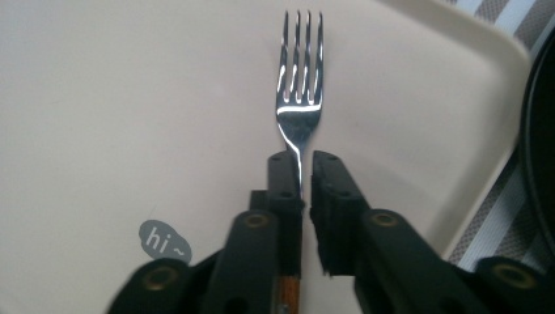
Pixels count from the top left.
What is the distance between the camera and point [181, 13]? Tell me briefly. In this image, the depth of point [181, 13] is roughly 16.7 centimeters.
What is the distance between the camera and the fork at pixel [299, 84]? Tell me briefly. In this image, the depth of the fork at pixel [299, 84] is roughly 15.4 centimeters.
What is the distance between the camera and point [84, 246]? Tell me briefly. In this image, the depth of point [84, 246] is roughly 15.3 centimeters.
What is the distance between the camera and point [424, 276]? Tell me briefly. In this image, the depth of point [424, 276] is roughly 5.2 centimeters.
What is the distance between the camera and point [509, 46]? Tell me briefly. In this image, the depth of point [509, 46] is roughly 13.9 centimeters.
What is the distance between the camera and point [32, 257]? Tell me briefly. In this image, the depth of point [32, 257] is roughly 15.5 centimeters.
